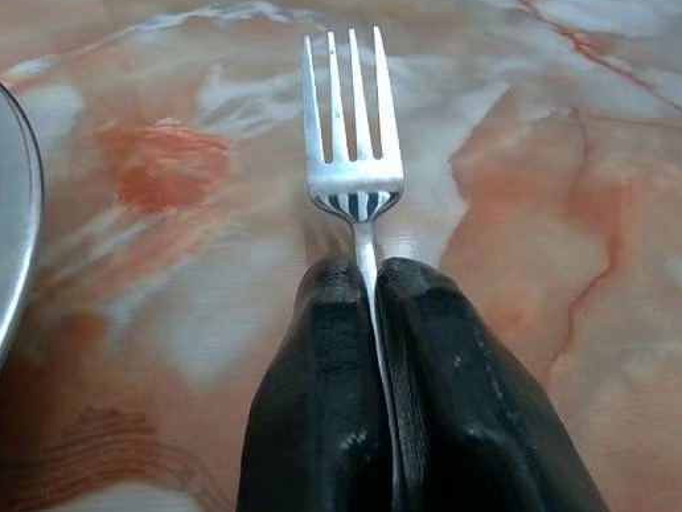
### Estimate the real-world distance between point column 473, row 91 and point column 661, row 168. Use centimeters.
Just about 6.5 cm.

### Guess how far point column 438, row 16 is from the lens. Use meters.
It's 0.235 m away.

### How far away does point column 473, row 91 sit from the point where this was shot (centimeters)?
Its depth is about 19.3 cm.

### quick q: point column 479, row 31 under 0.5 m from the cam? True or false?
True

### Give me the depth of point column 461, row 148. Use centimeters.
The depth is 16.9 cm.

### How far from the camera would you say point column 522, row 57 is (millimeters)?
Its depth is about 212 mm.

